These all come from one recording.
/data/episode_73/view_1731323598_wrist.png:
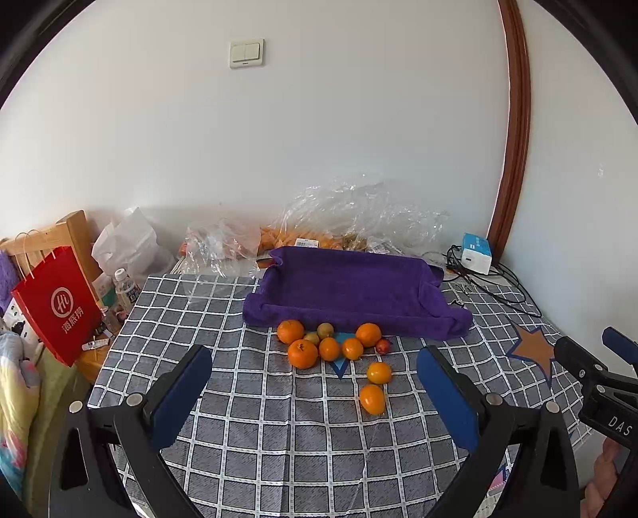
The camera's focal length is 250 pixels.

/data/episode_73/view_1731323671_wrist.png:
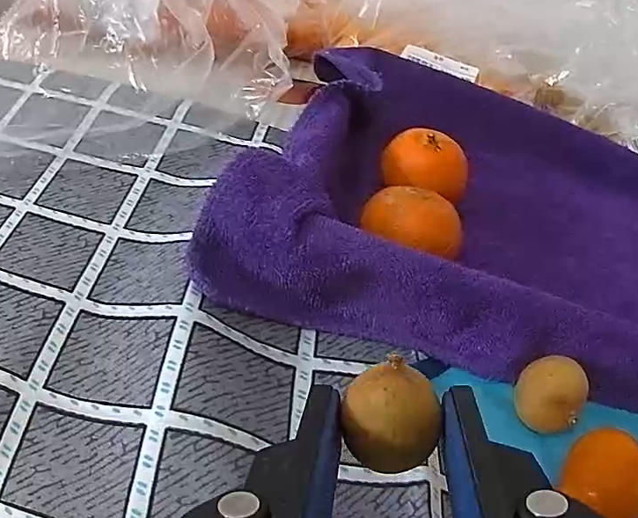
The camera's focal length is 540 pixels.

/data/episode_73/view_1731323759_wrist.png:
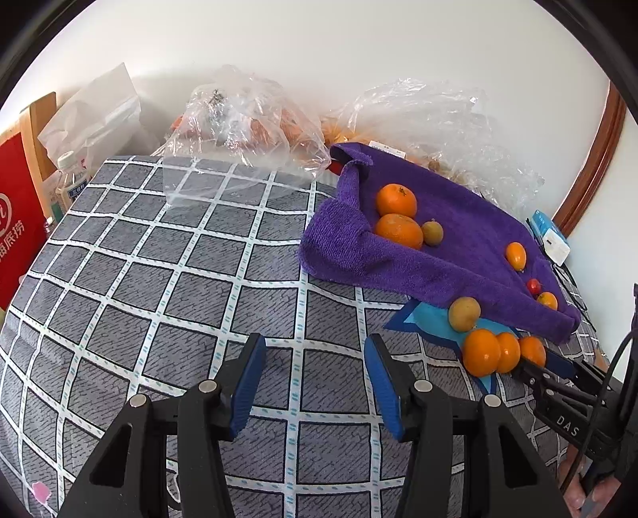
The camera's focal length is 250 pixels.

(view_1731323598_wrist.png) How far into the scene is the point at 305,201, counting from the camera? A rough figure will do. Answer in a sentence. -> Along the camera's viewing axis, the point at 305,201 is 59 cm out.
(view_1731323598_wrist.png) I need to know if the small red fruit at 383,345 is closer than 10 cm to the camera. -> No
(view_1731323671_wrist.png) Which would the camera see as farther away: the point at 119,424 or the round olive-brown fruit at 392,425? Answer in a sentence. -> From the camera's viewpoint, the farther of the point at 119,424 and the round olive-brown fruit at 392,425 is the point at 119,424.
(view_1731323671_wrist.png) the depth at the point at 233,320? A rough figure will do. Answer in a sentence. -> The point at 233,320 sits 18 cm from the camera.
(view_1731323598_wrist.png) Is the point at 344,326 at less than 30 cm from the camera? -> No
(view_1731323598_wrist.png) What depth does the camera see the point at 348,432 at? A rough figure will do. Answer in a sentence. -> The camera's distance to the point at 348,432 comes out to 25 cm.
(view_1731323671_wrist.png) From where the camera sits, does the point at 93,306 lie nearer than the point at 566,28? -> Yes
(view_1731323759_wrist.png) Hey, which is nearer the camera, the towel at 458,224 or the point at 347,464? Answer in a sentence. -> Between the towel at 458,224 and the point at 347,464, the lens is nearest to the point at 347,464.
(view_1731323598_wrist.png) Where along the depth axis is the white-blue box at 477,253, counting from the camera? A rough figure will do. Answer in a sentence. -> In camera coordinates, the white-blue box at 477,253 has a depth of 55 cm.
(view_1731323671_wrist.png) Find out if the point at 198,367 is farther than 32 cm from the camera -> No
